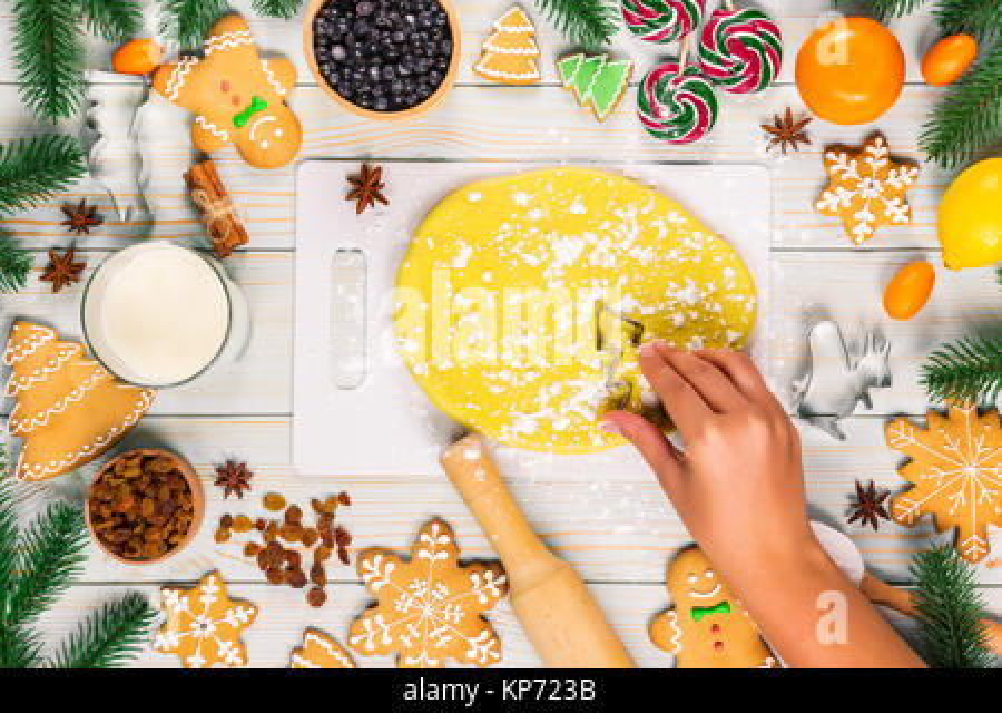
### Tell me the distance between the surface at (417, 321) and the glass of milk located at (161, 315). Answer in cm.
14.5 cm

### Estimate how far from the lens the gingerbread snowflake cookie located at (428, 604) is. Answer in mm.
654 mm

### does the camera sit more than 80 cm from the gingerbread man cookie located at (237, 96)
No

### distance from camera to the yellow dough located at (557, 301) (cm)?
65.1 cm

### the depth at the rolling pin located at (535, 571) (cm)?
63.7 cm

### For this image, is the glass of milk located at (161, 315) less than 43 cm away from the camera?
No

